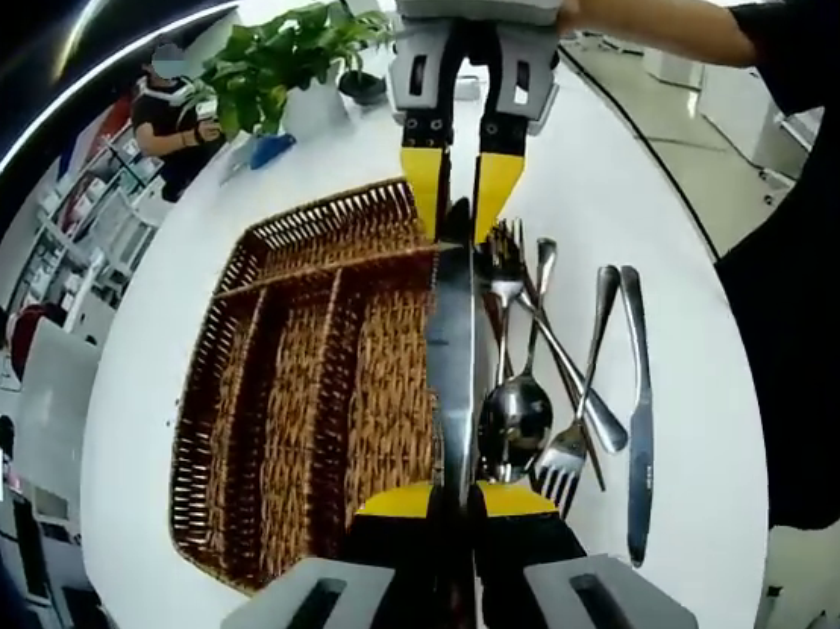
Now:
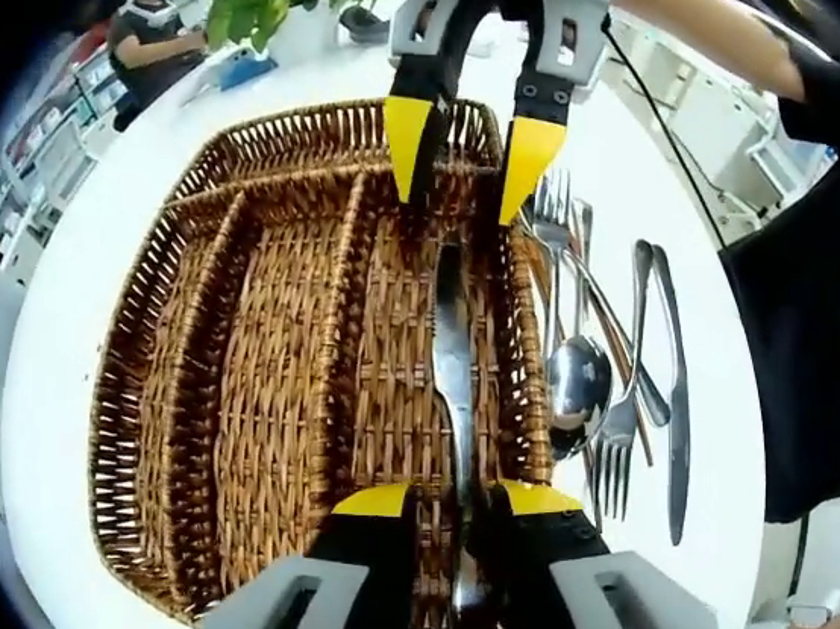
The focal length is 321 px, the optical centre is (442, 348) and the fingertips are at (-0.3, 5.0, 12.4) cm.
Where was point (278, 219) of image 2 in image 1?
[298, 301]
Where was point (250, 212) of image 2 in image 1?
[275, 300]
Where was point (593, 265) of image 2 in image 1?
[549, 302]
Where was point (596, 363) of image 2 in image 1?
[540, 397]
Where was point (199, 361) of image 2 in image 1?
[247, 411]
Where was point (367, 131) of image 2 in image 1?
[362, 214]
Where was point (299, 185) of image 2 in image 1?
[303, 280]
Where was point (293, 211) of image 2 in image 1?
[306, 296]
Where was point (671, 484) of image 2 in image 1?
[631, 508]
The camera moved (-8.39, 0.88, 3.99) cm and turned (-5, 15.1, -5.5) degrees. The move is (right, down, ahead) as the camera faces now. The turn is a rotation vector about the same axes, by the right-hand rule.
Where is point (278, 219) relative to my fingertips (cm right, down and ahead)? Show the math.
Same point in image 1: (298, 301)
Lens distortion: too large to triangulate
Depth ≈ 18.6 cm
Right of the camera ≈ -11.3 cm
Down from the camera ≈ -8.9 cm
From the fingertips = (right, down, depth) − fingertips = (-11.3, -8.9, 18.6) − (-0.3, 5.0, 12.4) = (-11.0, -13.9, 6.2) cm
If I closed now, would that point be between the fingertips? no
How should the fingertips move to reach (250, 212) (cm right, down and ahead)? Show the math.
Same point in image 1: (275, 300)
Lens distortion: too large to triangulate
Depth ≈ 17.2 cm
Right of the camera ≈ -12.8 cm
Down from the camera ≈ -9.0 cm
From the fingertips = (right, down, depth) − fingertips = (-12.8, -9.0, 17.2) − (-0.3, 5.0, 12.4) = (-12.5, -14.0, 4.8) cm
If I closed now, would that point be between the fingertips? no
